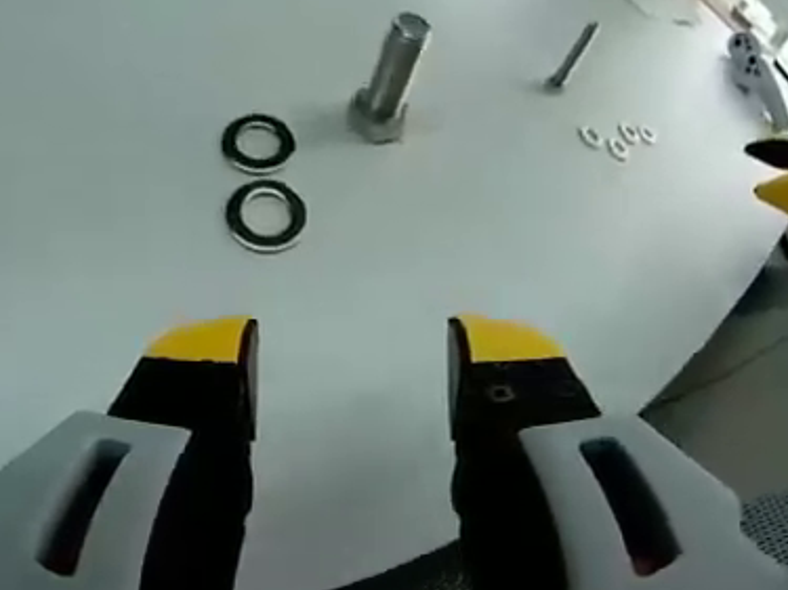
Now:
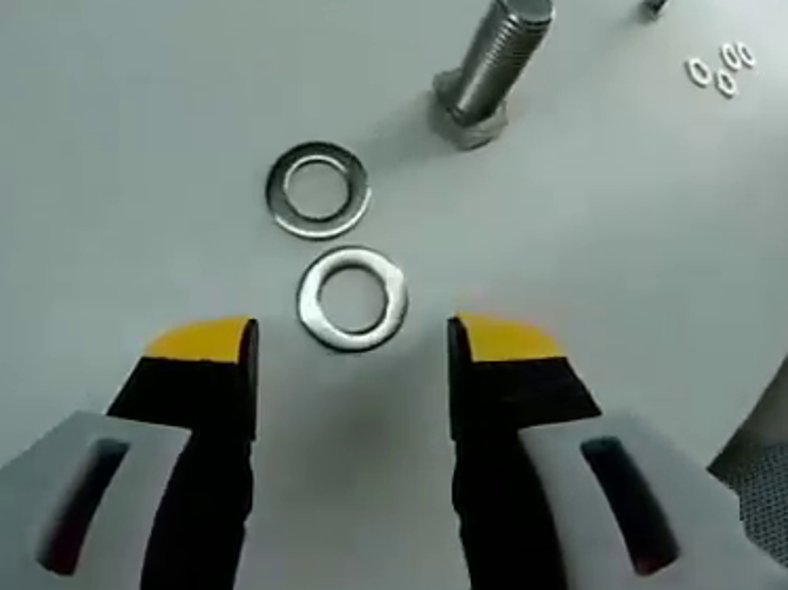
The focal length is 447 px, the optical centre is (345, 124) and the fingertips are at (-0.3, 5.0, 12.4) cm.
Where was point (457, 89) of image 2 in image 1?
[369, 96]
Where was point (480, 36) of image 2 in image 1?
[384, 54]
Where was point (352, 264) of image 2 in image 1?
[272, 192]
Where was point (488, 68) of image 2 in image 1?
[389, 76]
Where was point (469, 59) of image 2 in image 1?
[377, 73]
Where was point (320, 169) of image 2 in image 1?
[262, 131]
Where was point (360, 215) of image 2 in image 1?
[285, 164]
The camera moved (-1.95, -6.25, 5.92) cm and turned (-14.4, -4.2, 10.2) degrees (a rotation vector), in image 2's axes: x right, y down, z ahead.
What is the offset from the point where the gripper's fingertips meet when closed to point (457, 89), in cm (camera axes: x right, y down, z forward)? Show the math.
Match in image 1: (369, 96)
Lens distortion: small
Without the rotation = (369, 96) rotated by (14.4, 4.2, -10.2) degrees = (388, -28)
Disparity in y = -28 − 89 = -117 px
Pixels from centre = -28 − 124 = -152 px
Depth = (focal length × move down − pixels from centre × move ahead) / disparity = (447 × (-6.25) − (-152) × 5.92) / (-117) = (-2793.75 − (-899.84)) / (-117) = -1893.91 / (-117) = 16.2 cm
Right of the camera = (x − centre x) × depth / focal length = (457 − 345) × 16.2 / 447 = 4.1 cm
Down from the camera = (y − centre y) × depth / focal length = (89 − 124) × 16.2 / 447 = -1.3 cm
From the fingertips = (right, down, depth) − fingertips = (4.1, -1.3, 16.2) − (-0.3, 5.0, 12.4) = (4.4, -6.3, 3.8) cm
Between the fingers? no
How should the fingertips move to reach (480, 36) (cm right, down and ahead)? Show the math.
Match in image 1: (384, 54)
Lens distortion: small
Without the rotation = (384, 54) rotated by (14.4, 4.2, -10.2) degrees = (397, -79)
Disparity in y = -79 − 36 = -115 px
Pixels from centre = -79 − 124 = -203 px
Depth = (focal length × move down − pixels from centre × move ahead) / disparity = (447 × (-6.25) − (-203) × 5.92) / (-115) = (-2793.75 − (-1201.76)) / (-115) = -1591.99 / (-115) = 13.8 cm
Right of the camera ≈ 4.4 cm
Down from the camera ≈ -2.8 cm
From the fingertips = (right, down, depth) − fingertips = (4.4, -2.8, 13.8) − (-0.3, 5.0, 12.4) = (4.7, -7.8, 1.4) cm
Between the fingers? no
